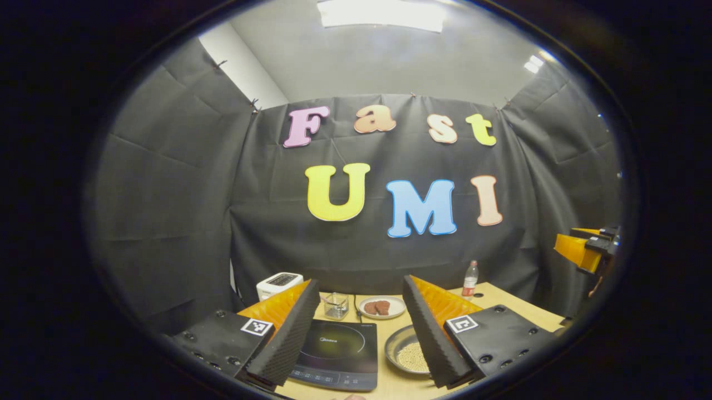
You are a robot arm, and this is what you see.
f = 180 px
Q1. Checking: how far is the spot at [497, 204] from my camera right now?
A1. approx. 84.0 cm

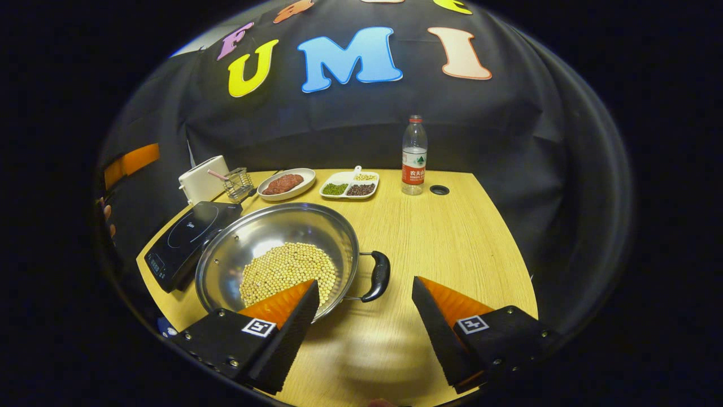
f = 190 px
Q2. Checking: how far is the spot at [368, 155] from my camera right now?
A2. approx. 60.4 cm

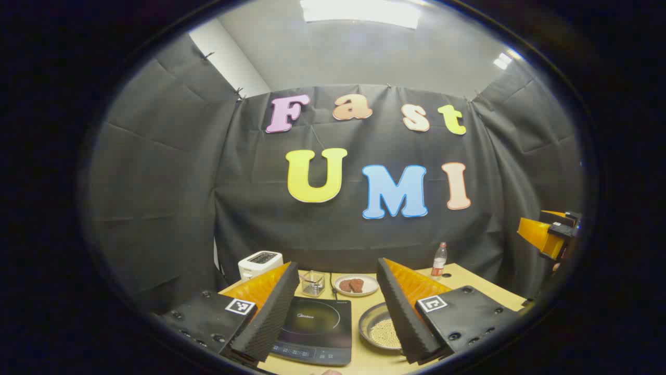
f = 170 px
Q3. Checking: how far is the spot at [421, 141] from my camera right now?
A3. approx. 92.7 cm

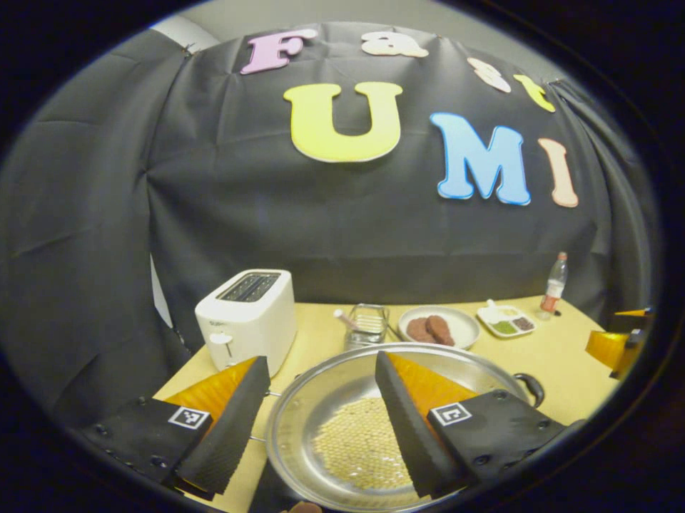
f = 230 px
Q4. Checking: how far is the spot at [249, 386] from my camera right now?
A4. approx. 9.6 cm

